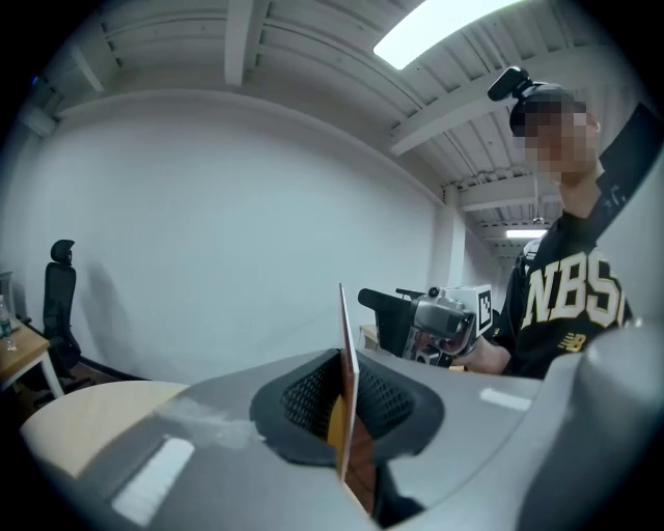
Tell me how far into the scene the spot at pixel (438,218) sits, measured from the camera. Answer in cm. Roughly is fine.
203cm
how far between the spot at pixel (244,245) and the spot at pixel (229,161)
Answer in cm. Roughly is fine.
66cm
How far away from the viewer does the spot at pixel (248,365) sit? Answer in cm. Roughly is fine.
109cm
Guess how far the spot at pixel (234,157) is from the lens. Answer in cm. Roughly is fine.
90cm
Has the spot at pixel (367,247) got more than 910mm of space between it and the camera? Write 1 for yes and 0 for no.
1
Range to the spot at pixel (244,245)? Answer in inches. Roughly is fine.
41in
